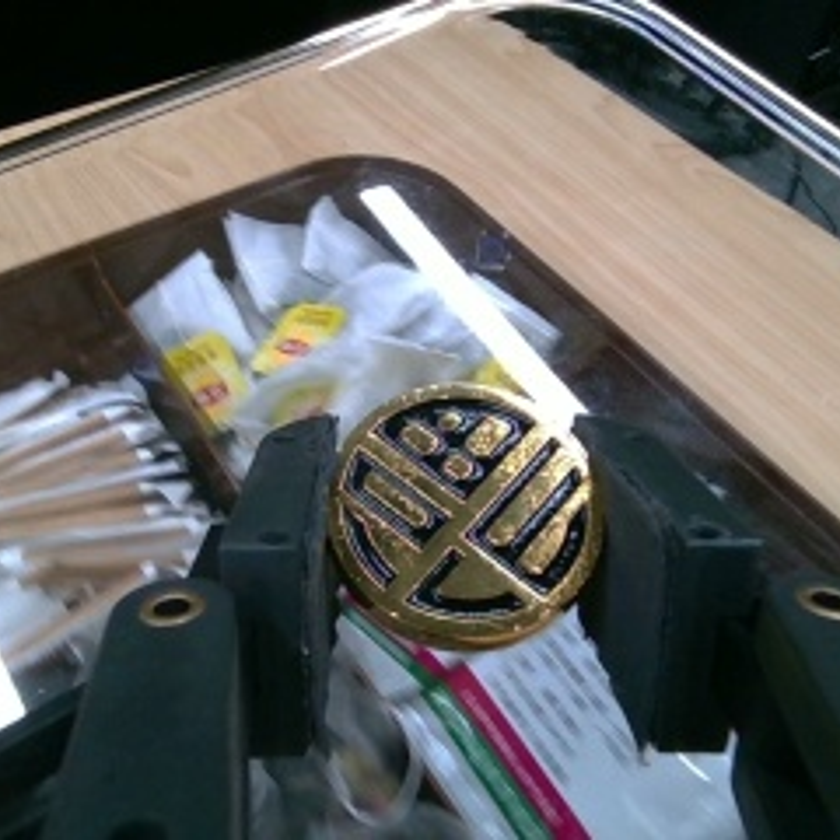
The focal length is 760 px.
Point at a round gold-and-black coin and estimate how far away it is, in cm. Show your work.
Position in the image: (432, 519)
Opposite edges: (368, 609), (549, 429)
Size in the image = sqrt((549 - 368)^2 + (609 - 429)^2) = 255 px
Real size ≈ 3.1 cm
Distance = focal length * real size / size in the image = 760 * 3.1 / 255 = 9.2 cm
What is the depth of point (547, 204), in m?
0.379
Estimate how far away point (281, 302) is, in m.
0.269
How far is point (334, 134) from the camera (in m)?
0.411
